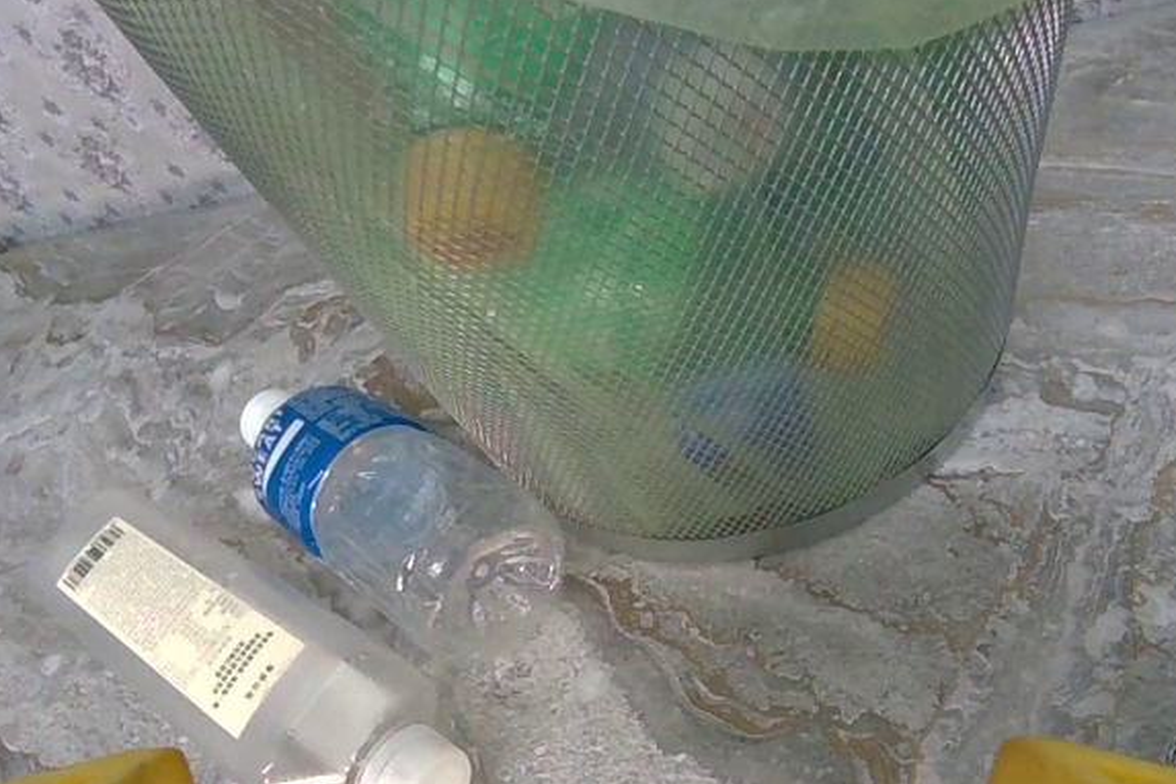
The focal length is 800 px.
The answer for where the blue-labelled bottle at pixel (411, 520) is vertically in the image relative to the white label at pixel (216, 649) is up.
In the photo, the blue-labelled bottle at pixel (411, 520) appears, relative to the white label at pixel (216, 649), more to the right.
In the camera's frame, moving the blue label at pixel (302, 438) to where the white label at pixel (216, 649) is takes 1.5 centimetres to the left, 6.9 centimetres down and 3.7 centimetres back.
